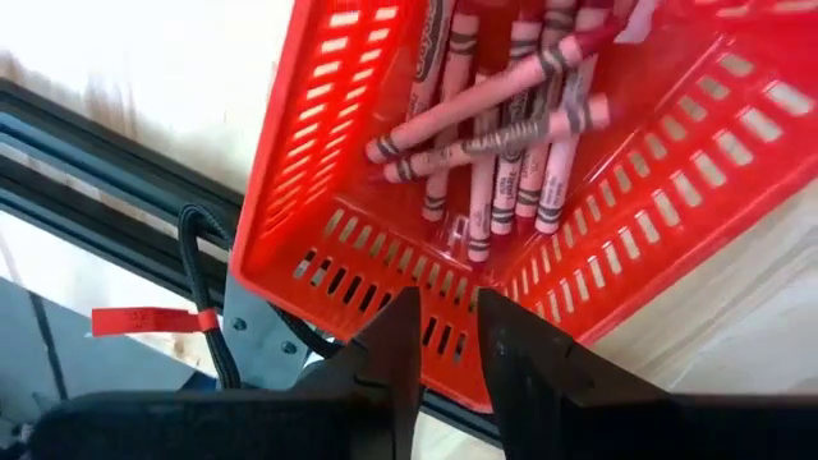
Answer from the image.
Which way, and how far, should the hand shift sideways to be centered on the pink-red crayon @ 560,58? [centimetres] 3.3 cm right, more or less.
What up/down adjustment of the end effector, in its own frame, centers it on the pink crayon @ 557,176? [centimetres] The gripper should go 2.5 cm up.
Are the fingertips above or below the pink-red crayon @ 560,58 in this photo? The fingertips appear below the pink-red crayon @ 560,58 in the photo.
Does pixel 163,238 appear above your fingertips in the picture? Yes.
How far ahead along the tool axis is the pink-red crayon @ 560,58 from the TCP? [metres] 0.033 m or so.
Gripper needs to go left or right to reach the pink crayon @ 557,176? Right, I think.
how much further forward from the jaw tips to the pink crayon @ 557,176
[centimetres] About 4.6 cm, forward only.
